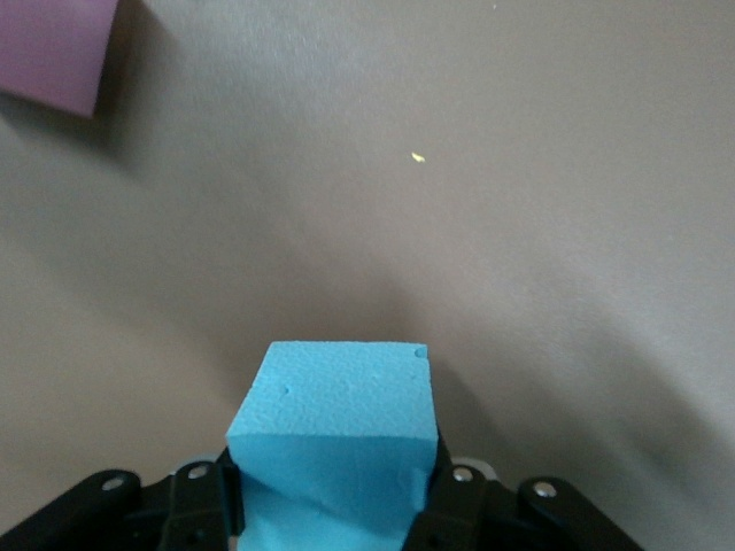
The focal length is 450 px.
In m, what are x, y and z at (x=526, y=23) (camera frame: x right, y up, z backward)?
(0.064, 0.105, -0.181)

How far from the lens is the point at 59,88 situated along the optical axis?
0.179 metres

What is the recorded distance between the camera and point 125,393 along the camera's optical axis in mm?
221

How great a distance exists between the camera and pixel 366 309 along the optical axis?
0.205 meters

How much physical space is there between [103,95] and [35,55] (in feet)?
0.116

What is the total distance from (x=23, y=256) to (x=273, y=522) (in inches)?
7.22

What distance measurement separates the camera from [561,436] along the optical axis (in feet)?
0.682

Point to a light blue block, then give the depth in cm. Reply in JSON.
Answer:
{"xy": [334, 431], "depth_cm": 12.0}

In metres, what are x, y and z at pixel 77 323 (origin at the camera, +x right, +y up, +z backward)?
(-0.144, -0.021, -0.217)

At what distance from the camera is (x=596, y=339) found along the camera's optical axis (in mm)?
199

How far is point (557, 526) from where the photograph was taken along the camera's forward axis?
0.094m

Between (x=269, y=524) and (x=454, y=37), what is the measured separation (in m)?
0.191

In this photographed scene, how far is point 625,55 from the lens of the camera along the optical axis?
0.180 meters

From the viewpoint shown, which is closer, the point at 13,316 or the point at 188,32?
the point at 188,32

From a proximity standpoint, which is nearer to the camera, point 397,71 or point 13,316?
point 397,71

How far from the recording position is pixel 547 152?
0.188 m

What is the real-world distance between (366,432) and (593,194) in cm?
14.2
